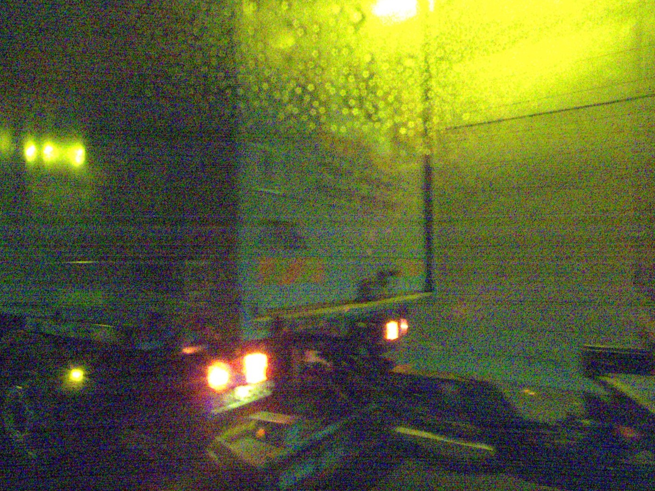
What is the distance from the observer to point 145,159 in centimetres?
239

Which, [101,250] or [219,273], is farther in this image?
[101,250]

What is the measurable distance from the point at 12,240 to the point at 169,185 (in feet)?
5.35

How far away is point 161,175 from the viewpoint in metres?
2.32

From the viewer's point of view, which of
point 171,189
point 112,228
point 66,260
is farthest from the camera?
point 66,260

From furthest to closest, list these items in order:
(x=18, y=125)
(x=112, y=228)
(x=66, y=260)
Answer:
1. (x=18, y=125)
2. (x=66, y=260)
3. (x=112, y=228)

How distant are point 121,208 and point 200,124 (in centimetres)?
73

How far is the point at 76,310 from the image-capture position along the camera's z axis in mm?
2773

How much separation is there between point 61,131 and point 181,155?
1.14 meters

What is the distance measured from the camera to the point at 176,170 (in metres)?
2.28

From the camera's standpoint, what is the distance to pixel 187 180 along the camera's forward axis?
224 cm

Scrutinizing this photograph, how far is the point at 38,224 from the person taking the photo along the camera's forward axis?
295cm

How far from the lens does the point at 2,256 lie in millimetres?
3196

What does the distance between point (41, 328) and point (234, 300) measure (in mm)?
1903

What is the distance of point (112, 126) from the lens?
8.39 ft

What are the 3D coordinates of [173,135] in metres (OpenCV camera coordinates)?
(-0.76, -0.52, 2.29)

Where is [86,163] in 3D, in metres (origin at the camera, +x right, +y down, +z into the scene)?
(-1.39, -0.46, 2.69)

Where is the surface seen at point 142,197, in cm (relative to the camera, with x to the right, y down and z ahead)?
(-96, -24, 240)

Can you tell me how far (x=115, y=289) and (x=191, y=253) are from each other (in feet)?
2.07

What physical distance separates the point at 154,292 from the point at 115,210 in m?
0.57

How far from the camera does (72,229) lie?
2738 mm

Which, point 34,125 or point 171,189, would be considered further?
point 34,125
